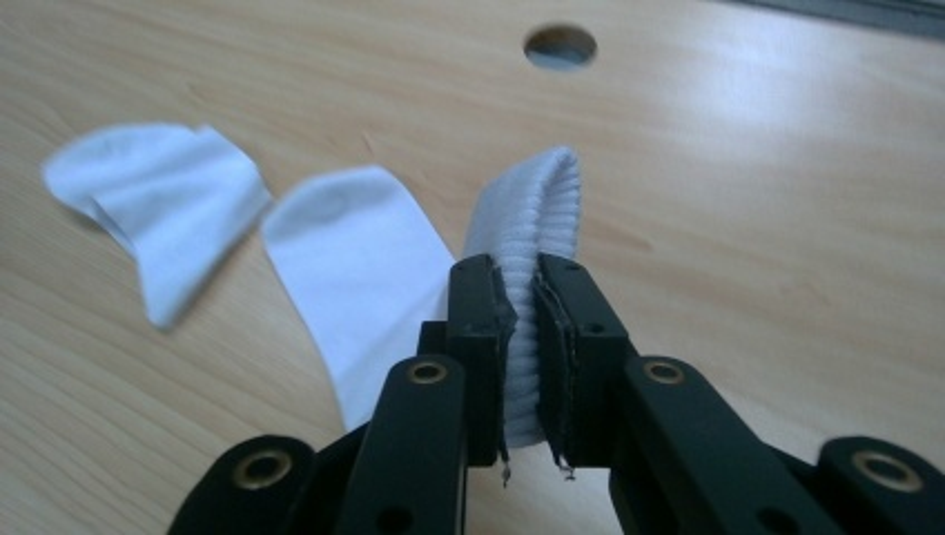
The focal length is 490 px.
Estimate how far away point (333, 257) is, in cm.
26.4
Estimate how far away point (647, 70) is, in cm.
31.5
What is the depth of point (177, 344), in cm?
24.6
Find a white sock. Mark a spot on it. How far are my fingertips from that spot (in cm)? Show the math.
Where the fingertips would meet: pixel (510, 295), depth ≈ 11.2 cm
White sock: pixel (359, 253), depth ≈ 26.4 cm
Ahead = object depth - fingertip depth = 26.4 - 11.2 = 15.2 cm
Right of the fingertips ≈ -7.0 cm
Down from the fingertips ≈ -1.4 cm
Total distance = sqrt(ahead^2 + right^2 + down^2) = sqrt(15.2^2 + (-7.0)^2 + (-1.4)^2) = 16.8 cm
